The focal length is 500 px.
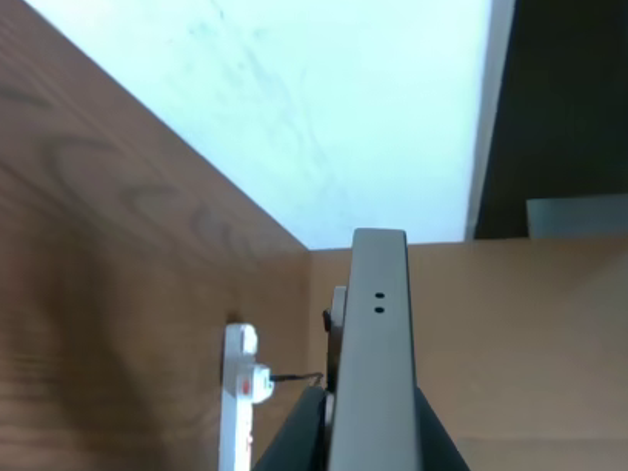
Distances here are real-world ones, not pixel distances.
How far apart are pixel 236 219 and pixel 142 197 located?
0.253 m

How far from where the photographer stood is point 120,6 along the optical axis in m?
0.407

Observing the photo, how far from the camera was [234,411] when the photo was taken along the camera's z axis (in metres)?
0.687

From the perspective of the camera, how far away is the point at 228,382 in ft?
2.289

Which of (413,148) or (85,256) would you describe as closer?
(85,256)

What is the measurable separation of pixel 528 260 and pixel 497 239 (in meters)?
0.079

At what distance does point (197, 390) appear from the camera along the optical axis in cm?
63.9

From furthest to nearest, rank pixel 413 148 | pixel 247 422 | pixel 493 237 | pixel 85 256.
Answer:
1. pixel 493 237
2. pixel 247 422
3. pixel 413 148
4. pixel 85 256

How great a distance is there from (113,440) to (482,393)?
0.741 meters

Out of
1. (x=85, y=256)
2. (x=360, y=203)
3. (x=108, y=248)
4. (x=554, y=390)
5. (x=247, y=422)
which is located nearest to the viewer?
(x=85, y=256)

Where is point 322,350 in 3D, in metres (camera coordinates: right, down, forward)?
(0.022, 0.262, 1.147)

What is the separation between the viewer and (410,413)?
0.071m

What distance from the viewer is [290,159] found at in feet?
2.269

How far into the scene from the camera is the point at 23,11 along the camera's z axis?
1.316 feet

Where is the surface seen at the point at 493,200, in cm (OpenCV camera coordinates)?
(38.1, -7.3, 103.0)

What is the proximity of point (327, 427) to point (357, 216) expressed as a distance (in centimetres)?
85.5

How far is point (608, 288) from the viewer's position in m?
0.955

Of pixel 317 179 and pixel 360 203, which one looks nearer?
pixel 317 179

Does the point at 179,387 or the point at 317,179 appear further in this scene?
the point at 317,179

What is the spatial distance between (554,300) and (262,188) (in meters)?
0.636

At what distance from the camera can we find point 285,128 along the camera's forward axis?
0.599m

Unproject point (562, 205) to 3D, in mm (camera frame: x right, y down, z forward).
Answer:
(536, -65, 1031)

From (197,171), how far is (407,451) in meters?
0.635
